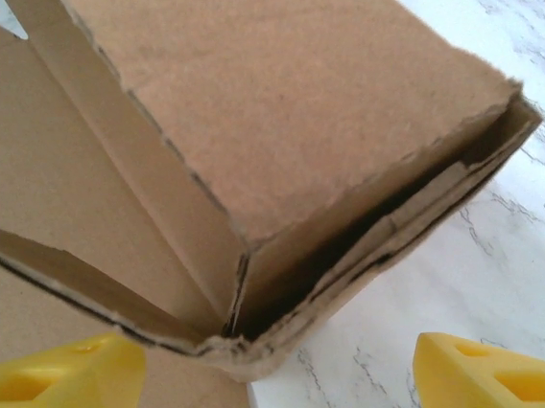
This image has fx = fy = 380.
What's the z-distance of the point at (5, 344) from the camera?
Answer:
From where the picture was taken, the point at (5, 344) is about 17.7 centimetres away.
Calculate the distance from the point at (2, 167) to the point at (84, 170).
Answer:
Measured in 3D, the distance from the point at (2, 167) to the point at (84, 170) is 4.7 centimetres.
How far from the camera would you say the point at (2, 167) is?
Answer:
The camera's distance to the point at (2, 167) comes out to 22.0 centimetres.
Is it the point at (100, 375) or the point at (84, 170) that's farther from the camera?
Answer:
Comparing the point at (84, 170) and the point at (100, 375), the more distant object is the point at (84, 170).
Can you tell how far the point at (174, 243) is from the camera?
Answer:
Measured from the camera, the point at (174, 243) is 20.8 centimetres away.
